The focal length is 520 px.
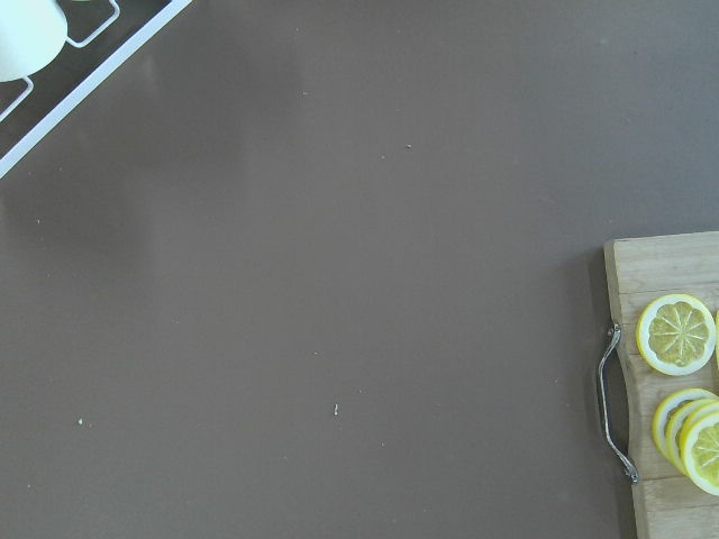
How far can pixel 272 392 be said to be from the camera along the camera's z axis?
15.19 inches

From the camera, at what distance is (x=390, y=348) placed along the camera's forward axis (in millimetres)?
390

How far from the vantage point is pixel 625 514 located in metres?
0.39

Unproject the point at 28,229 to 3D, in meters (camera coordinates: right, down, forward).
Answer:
(-0.249, -0.032, 0.392)

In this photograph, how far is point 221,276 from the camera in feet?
1.28

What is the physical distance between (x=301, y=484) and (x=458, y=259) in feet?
0.67

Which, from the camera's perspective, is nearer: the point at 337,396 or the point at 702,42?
the point at 337,396

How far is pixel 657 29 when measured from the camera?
41.5 cm

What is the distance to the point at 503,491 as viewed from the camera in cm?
38.4

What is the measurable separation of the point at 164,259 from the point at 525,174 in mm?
282

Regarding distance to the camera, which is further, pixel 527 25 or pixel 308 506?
pixel 527 25

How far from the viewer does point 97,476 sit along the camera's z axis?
14.92 inches

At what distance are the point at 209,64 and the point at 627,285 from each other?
35.6 centimetres

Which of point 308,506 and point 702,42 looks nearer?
point 308,506

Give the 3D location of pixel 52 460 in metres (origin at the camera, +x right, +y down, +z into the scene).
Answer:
(-0.224, 0.137, 0.379)

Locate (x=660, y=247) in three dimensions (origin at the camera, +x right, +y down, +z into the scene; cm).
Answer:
(22.1, -1.8, 38.5)

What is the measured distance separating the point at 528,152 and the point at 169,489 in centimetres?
36.9

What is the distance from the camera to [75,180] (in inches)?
15.55

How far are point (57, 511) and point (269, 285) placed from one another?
223 millimetres

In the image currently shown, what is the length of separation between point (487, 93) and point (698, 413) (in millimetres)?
278

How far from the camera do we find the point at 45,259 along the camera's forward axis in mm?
390
